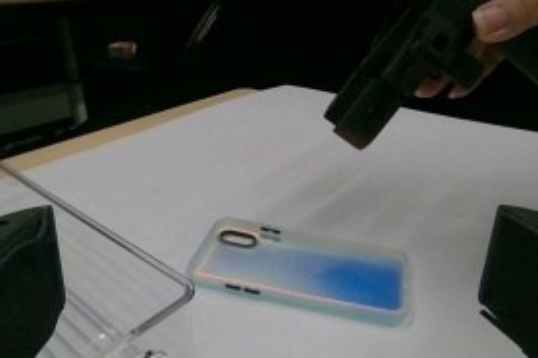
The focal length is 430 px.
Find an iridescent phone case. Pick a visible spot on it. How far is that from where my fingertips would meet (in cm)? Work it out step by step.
Where the fingertips would meet: at (281, 228), depth: about 11.2 cm
Iridescent phone case: at (257, 261), depth: about 32.0 cm
Forward = object depth - fingertip depth = 32.0 - 11.2 = 20.8 cm
Right of the fingertips: about 0.1 cm
Down from the fingertips: about 2.8 cm
Distance = sqrt(forward^2 + right^2 + down^2) = sqrt(20.8^2 + 0.1^2 + 2.8^2) = 21.0 cm
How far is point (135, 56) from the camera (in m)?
2.020
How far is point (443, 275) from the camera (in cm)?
30.8
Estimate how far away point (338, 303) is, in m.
0.277
